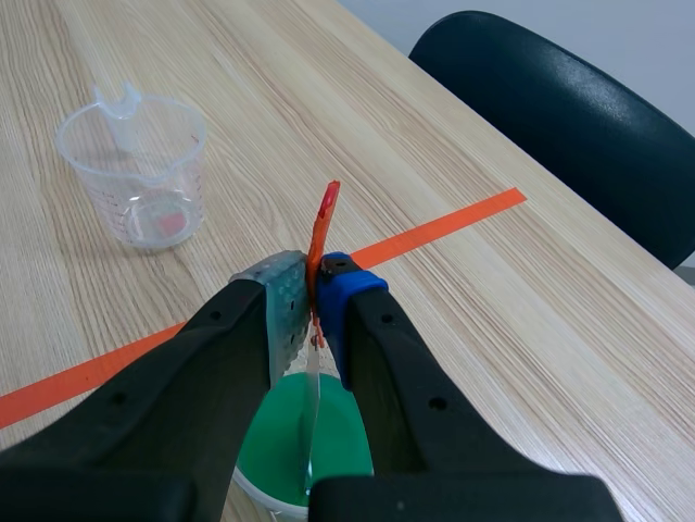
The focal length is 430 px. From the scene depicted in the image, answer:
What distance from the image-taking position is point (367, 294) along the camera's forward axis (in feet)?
0.34

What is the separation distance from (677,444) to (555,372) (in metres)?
0.09

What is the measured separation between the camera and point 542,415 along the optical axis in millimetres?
294

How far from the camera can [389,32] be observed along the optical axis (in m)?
0.84

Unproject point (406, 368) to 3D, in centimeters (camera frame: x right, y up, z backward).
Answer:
(0.9, -1.9, -7.3)

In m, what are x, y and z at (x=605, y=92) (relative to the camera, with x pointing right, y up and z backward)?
(0.285, 0.188, -0.477)

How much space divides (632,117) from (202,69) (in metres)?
0.49

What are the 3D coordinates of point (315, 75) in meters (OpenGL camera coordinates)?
(-0.049, 0.230, -0.532)

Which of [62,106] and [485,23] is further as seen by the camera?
[485,23]

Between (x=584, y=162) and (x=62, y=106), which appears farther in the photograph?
(x=584, y=162)

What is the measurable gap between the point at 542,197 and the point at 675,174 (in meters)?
0.13

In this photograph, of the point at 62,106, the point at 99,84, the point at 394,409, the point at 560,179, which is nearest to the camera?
the point at 394,409

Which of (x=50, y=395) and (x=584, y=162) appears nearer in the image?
(x=50, y=395)

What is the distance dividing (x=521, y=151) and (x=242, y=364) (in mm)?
483

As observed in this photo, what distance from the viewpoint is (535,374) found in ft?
1.03

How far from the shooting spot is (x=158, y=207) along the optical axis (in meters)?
0.29

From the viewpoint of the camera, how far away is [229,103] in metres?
0.47

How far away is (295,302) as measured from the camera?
0.12m

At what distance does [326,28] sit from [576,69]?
346 mm

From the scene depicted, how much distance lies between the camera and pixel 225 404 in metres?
0.09

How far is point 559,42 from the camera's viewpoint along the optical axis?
0.85 metres

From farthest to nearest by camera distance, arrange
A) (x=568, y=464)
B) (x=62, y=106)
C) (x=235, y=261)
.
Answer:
(x=62, y=106) → (x=235, y=261) → (x=568, y=464)

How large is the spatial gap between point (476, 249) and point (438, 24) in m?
0.37
